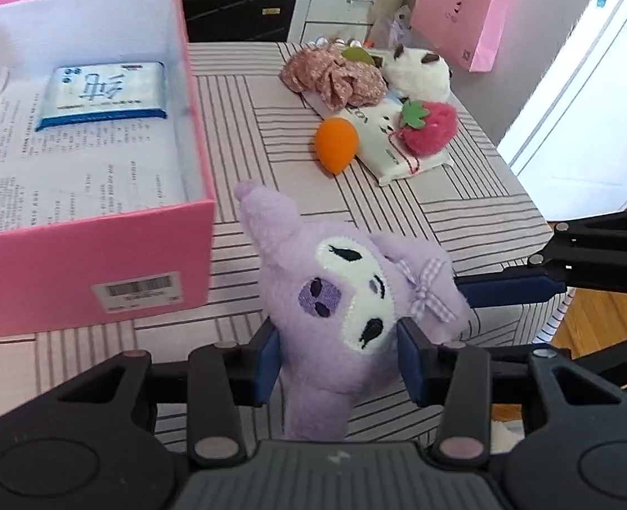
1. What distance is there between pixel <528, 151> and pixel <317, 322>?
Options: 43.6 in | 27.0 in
43.6 in
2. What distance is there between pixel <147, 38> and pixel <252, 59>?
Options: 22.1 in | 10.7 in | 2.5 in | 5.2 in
5.2 in
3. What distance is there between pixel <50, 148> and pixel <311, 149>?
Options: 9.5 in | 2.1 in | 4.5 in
9.5 in
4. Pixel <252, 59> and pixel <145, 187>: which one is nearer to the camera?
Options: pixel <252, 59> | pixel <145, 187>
pixel <145, 187>
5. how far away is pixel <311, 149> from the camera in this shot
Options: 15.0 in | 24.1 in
15.0 in
